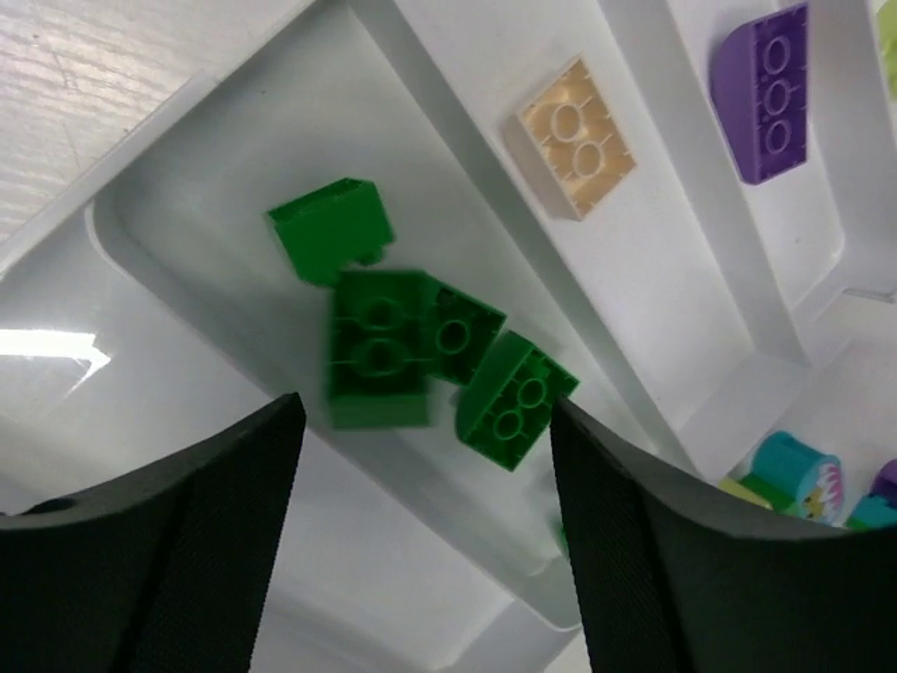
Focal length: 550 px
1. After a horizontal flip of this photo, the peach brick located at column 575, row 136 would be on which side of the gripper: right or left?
Left.
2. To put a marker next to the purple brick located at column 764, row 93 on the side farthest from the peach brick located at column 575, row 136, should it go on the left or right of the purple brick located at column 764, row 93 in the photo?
Right.
